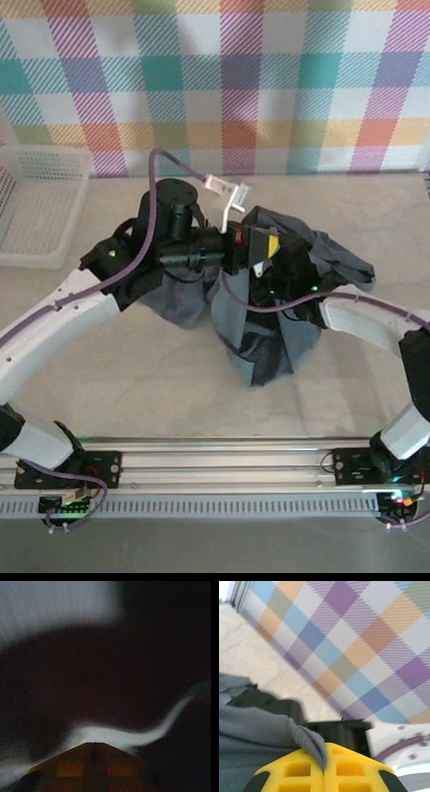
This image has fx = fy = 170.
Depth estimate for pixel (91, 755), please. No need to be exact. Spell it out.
seventy-six millimetres
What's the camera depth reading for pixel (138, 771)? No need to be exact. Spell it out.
sixty-four millimetres
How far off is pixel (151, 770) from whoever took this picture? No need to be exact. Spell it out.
sixty-five millimetres
